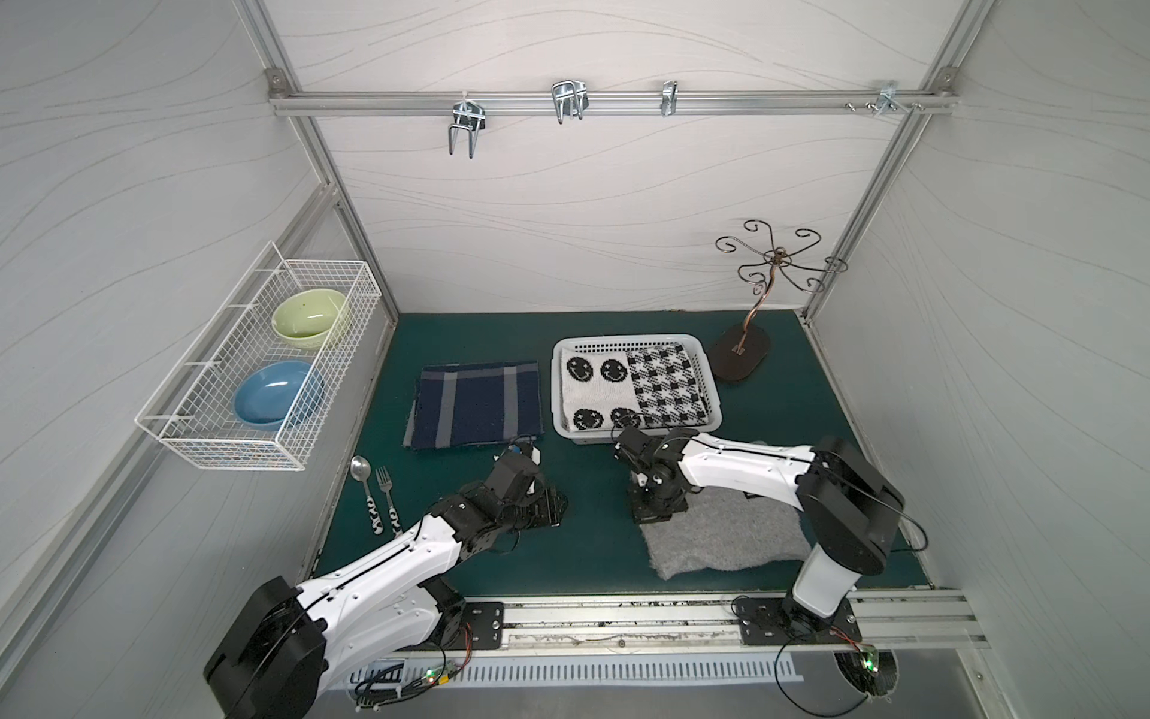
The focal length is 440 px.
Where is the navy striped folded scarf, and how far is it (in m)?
(453, 404), 1.013 m
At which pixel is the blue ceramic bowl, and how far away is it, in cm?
(272, 395), 66.9 cm
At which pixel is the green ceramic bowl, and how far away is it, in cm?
(305, 319), 74.6 cm
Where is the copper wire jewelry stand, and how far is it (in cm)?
(738, 352), 112.4 cm
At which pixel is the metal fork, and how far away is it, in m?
(384, 480), 0.919 m
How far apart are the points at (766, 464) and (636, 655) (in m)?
0.440
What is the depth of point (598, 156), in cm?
92.4
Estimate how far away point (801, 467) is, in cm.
49.8
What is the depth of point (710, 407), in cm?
93.1
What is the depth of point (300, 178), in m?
0.870
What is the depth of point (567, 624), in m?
0.760
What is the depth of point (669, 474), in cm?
64.1
